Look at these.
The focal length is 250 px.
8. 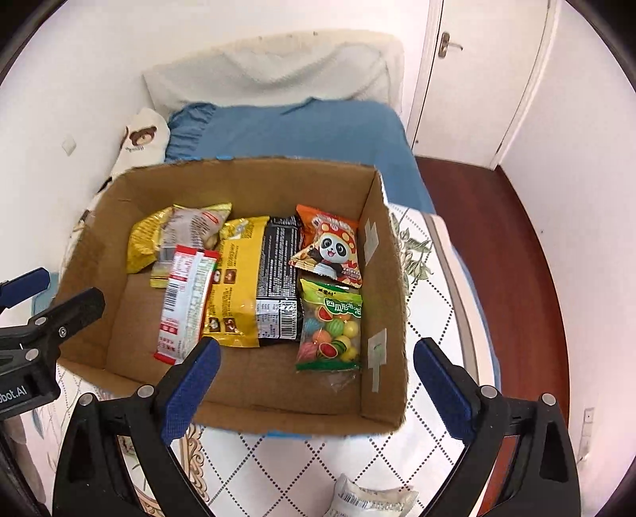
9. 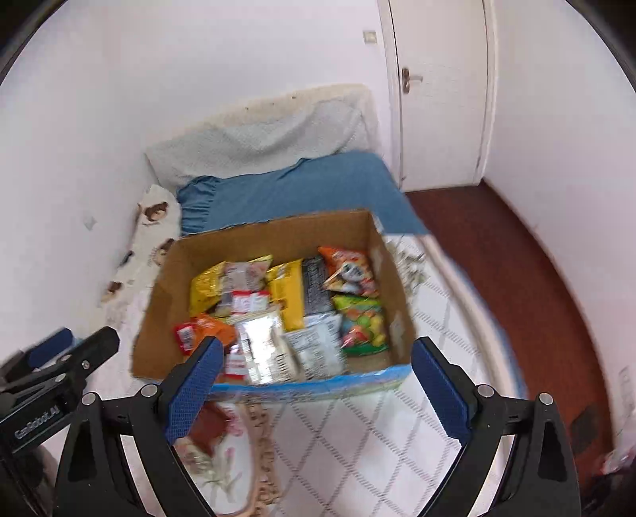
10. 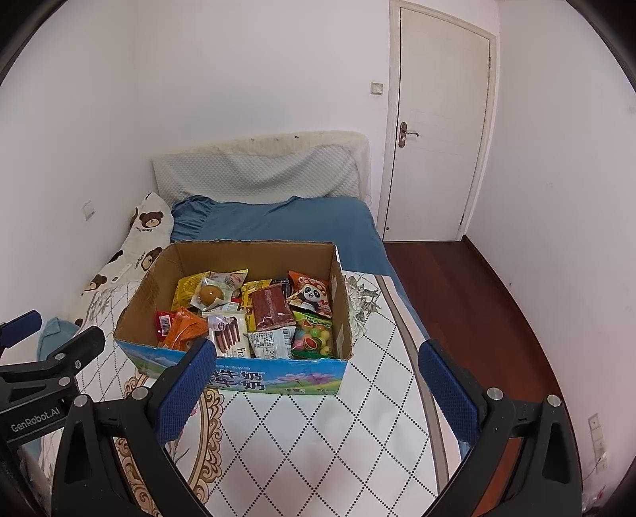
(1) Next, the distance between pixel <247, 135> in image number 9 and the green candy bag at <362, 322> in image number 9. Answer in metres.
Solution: around 1.251 metres
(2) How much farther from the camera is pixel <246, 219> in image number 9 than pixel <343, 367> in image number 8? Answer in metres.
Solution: 0.854 metres
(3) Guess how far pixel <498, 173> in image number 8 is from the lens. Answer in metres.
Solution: around 1.448 metres
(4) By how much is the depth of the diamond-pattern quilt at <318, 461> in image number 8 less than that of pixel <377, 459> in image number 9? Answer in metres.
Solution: 0.034 metres
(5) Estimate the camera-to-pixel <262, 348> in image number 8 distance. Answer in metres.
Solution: around 0.240 metres
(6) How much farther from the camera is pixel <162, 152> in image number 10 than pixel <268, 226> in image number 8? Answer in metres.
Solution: 0.945 metres
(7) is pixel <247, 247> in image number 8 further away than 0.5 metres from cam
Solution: no
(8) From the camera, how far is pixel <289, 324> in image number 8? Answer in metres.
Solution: around 0.235 metres
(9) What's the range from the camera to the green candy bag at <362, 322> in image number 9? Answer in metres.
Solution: around 0.317 metres
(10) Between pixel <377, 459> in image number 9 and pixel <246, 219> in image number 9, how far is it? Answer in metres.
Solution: around 1.030 metres
